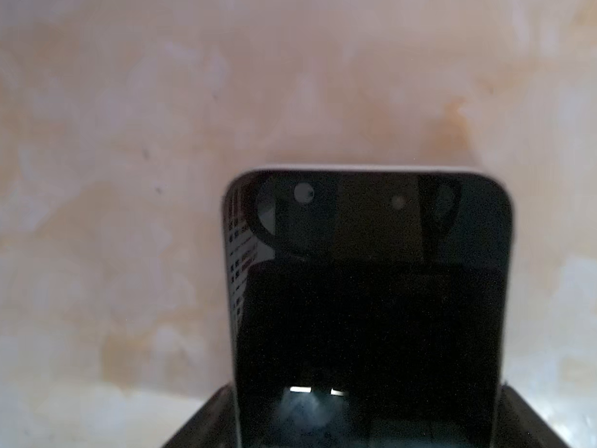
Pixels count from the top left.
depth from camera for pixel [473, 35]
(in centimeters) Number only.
7.2
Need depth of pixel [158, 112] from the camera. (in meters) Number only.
0.092
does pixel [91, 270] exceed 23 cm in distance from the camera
No.
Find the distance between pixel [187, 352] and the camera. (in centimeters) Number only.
10.3
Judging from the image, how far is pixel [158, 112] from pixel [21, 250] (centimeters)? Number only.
5.5
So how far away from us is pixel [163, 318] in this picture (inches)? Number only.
4.0
